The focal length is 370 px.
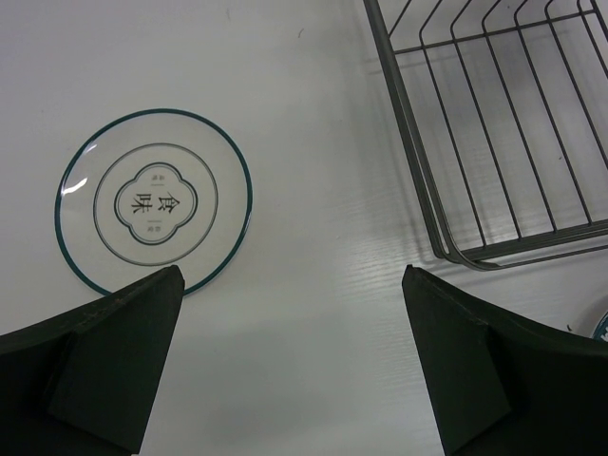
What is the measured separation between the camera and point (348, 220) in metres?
0.338

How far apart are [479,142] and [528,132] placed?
4.8 centimetres

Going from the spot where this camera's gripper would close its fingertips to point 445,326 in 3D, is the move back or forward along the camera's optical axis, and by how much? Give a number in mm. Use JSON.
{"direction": "back", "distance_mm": 45}

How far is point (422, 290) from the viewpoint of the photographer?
0.410ft

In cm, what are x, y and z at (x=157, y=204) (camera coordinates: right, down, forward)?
(-14.1, -2.2, 34.9)

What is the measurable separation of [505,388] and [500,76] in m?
0.368

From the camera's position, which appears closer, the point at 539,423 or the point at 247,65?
the point at 539,423

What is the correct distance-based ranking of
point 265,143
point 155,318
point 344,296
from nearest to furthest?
point 155,318
point 344,296
point 265,143

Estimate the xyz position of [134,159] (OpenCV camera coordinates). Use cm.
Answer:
(-16.8, -6.7, 36.0)

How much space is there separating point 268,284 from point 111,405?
235 millimetres

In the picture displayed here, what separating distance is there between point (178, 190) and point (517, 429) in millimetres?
333

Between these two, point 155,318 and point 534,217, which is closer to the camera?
point 155,318

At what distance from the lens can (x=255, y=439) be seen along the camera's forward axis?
306 mm

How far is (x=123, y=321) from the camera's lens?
0.335ft

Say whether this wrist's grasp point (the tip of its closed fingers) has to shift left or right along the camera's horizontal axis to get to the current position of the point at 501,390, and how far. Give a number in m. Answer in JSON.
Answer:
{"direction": "right", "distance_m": 0.046}

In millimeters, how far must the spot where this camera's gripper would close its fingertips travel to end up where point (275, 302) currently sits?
185

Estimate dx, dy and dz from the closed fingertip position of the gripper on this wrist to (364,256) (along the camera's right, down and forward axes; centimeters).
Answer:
(5.7, 0.7, 18.2)

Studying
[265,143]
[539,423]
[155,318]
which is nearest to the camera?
[539,423]

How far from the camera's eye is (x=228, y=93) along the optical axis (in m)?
0.369

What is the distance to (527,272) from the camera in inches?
12.69

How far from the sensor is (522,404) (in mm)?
68

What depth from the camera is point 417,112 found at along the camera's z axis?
356 mm

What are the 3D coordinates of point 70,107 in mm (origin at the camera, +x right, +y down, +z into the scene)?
(-241, -123, 374)

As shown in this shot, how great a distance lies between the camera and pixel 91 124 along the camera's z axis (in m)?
0.370

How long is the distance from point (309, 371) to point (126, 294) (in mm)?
234

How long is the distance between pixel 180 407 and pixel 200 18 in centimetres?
38.0
